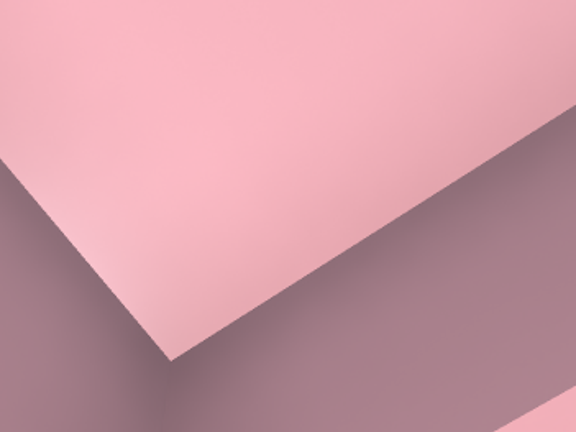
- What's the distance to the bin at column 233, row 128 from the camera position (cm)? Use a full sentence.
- Looking through the camera, the bin at column 233, row 128 is about 17.3 centimeters away.
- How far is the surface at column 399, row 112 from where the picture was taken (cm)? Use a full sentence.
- In this image, the depth of the surface at column 399, row 112 is roughly 17.5 centimeters.
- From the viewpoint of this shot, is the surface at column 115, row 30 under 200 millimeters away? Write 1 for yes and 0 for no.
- 1
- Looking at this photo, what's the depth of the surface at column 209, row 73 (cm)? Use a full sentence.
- The estimated depth of the surface at column 209, row 73 from the camera is 16.8 centimeters.
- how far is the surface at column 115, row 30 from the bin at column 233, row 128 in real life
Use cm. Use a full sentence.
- Going straight from the bin at column 233, row 128 to the surface at column 115, row 30 covers 3.4 centimeters.
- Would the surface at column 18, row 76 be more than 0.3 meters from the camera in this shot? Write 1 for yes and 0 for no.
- 0
